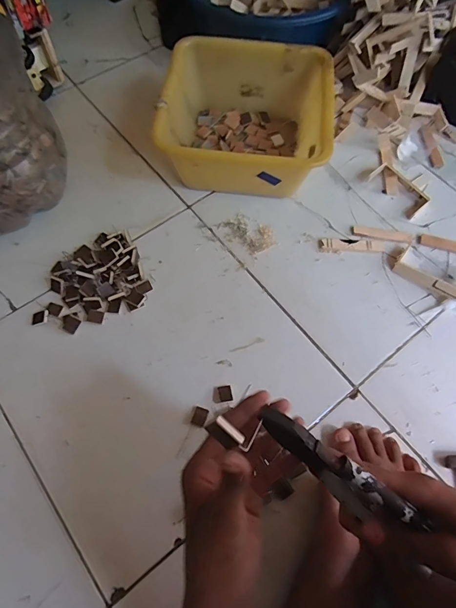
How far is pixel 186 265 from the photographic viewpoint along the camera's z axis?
613 mm

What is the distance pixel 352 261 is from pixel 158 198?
342 mm

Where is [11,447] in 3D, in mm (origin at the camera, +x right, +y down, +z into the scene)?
(-277, 183, 494)

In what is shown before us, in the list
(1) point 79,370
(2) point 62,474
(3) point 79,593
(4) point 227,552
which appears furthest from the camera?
(1) point 79,370

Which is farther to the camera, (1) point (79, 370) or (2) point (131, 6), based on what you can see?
(2) point (131, 6)

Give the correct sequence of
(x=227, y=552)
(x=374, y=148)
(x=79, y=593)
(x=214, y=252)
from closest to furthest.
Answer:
(x=227, y=552) < (x=79, y=593) < (x=214, y=252) < (x=374, y=148)

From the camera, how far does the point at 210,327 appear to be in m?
0.573

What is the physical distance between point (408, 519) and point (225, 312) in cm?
35.9

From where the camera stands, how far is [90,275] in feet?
1.896

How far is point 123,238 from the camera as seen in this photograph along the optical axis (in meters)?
0.611

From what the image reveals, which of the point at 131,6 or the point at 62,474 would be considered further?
the point at 131,6

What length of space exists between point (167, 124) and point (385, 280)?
1.380 feet

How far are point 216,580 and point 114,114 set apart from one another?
77.4 centimetres

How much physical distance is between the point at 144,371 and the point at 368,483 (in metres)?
0.340

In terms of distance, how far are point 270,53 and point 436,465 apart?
0.687 meters

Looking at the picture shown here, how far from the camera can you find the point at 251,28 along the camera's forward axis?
711 mm

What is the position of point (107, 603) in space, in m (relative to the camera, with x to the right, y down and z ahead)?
(-0.134, 0.335, 0.431)

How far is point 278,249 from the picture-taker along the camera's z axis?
2.058 feet

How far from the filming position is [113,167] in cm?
69.3

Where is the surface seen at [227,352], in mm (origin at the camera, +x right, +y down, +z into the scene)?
(-1, 70, 555)

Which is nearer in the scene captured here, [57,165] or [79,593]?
[79,593]

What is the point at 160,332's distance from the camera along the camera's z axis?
1.861 ft

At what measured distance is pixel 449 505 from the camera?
28.3 cm
